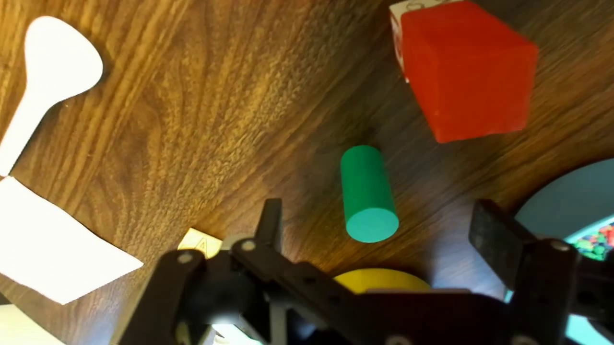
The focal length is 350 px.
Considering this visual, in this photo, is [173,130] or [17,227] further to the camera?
[17,227]

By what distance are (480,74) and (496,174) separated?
6.35 inches

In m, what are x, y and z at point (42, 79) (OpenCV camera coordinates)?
(-0.149, -0.053, 0.197)

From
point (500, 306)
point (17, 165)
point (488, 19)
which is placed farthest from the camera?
point (17, 165)

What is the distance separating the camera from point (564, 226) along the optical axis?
0.649ft

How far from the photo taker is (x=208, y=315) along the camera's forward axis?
113 millimetres

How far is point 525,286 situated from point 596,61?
172 mm

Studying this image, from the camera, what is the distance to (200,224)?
283 mm

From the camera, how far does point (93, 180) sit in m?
0.256

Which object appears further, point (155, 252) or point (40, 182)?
point (155, 252)

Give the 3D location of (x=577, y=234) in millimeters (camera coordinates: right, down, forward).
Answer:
(141, 32, 186)

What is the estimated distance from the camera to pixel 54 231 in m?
0.290

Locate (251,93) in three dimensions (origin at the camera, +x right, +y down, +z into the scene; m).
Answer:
(-0.035, -0.048, 0.210)

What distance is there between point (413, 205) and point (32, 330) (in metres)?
1.553

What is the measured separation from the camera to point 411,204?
0.866ft

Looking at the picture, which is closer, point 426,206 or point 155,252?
point 426,206

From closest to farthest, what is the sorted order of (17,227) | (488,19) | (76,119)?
(488,19) → (76,119) → (17,227)

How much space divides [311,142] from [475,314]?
6.24 inches

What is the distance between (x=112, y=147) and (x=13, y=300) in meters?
0.258

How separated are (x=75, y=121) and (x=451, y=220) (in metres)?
0.273

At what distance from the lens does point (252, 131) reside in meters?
0.226

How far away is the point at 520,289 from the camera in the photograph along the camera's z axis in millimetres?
88

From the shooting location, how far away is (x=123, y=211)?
27.6cm
